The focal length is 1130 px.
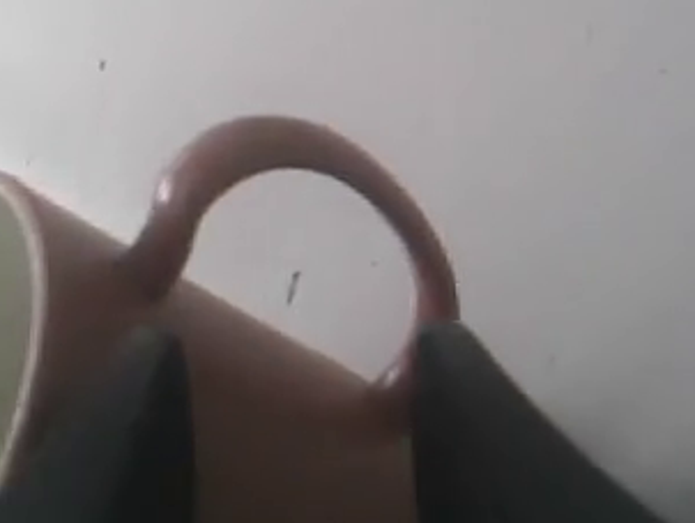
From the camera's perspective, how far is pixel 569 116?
22.3 centimetres

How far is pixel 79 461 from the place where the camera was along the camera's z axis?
93 millimetres

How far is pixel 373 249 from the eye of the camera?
0.239m

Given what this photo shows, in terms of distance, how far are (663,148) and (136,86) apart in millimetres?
173

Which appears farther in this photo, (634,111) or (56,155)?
(56,155)

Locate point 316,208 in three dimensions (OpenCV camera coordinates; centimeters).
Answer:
(-0.7, -1.2, 25.5)

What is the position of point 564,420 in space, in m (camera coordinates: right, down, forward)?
(0.035, 0.025, 0.194)

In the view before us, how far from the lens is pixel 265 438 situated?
0.436ft

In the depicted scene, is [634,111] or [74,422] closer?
[74,422]

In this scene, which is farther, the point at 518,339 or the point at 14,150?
the point at 14,150

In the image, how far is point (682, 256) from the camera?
0.194 m

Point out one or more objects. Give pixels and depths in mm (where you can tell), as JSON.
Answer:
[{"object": "mug wall", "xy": [293, 475], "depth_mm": 134}, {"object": "loop handle", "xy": [304, 162]}]

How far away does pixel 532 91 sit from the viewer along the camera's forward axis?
232 millimetres

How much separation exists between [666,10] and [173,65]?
15.1 centimetres

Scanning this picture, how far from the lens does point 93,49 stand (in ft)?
1.173

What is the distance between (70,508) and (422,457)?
0.113 ft

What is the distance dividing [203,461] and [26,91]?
0.907ft

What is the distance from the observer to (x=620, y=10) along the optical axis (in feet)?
0.746
